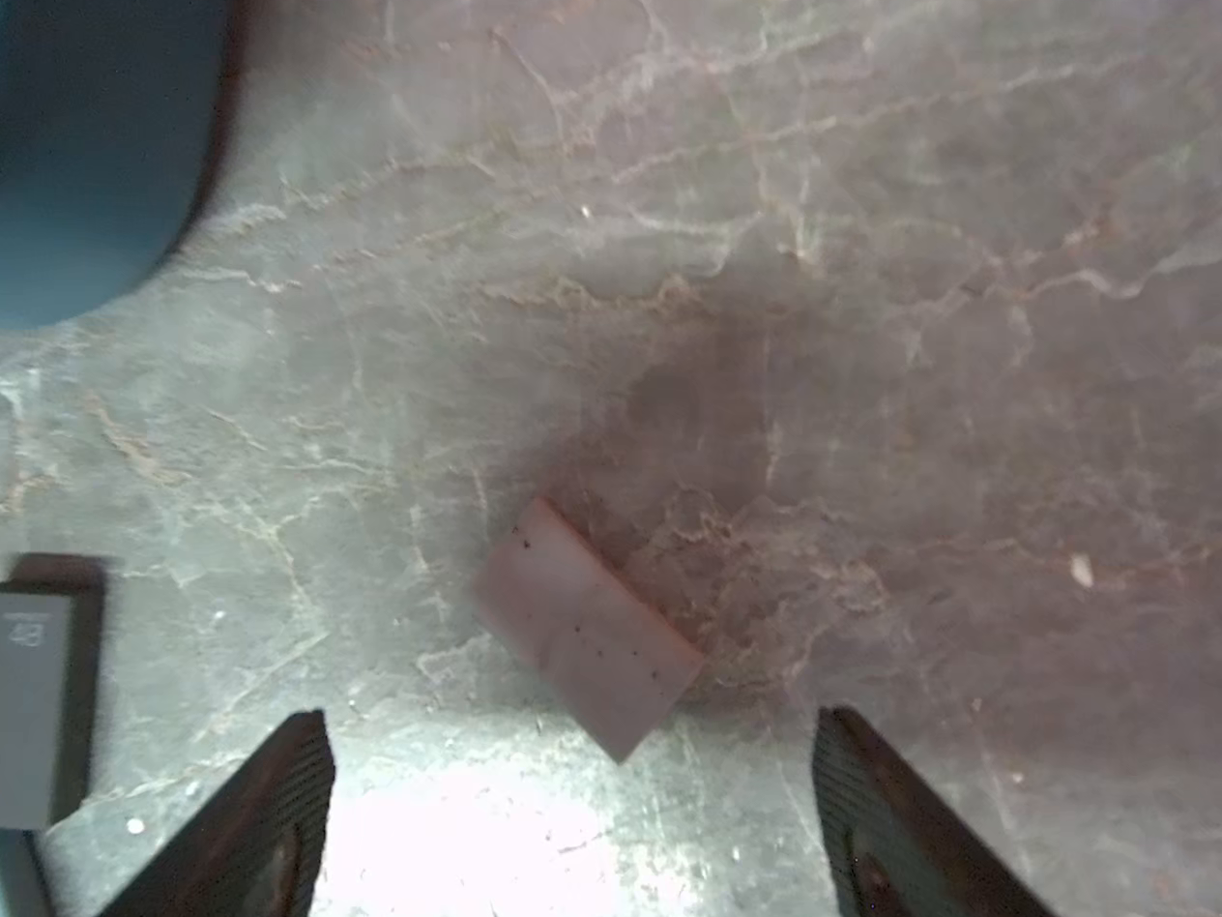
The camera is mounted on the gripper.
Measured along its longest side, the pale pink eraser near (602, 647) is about 5 centimetres.
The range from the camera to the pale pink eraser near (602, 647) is 14 centimetres.
